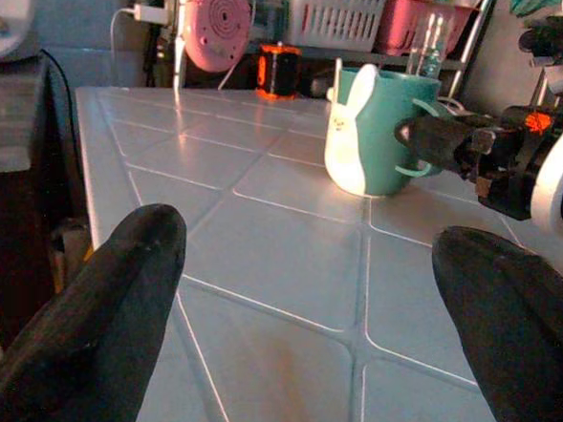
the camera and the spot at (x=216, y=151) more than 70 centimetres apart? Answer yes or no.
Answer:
No.
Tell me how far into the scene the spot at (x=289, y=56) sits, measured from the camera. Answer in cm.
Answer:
Approx. 65.8 centimetres.
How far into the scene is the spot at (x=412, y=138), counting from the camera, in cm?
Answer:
Approx. 26.8 centimetres.
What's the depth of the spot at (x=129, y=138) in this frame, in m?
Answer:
Approx. 0.399 metres.
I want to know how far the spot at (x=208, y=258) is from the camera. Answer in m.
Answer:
Approx. 0.219 metres.
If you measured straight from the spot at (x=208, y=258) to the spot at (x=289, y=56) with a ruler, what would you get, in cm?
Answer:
Approx. 52.8 centimetres.
